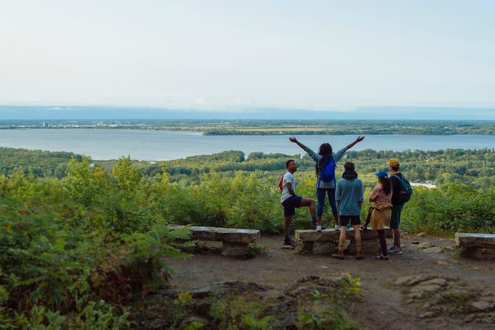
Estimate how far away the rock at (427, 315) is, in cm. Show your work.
Endpoints: (418, 315), (435, 314)
Real size ≈ 22.2 cm
Apparent size = √((435 - 418)² + (315 - 314)²) = 17 px
Focal length ≈ 400 px
Distance from the camera = focal length · real size / apparent size = 400 · 22.2 / 17 = 522.4 cm
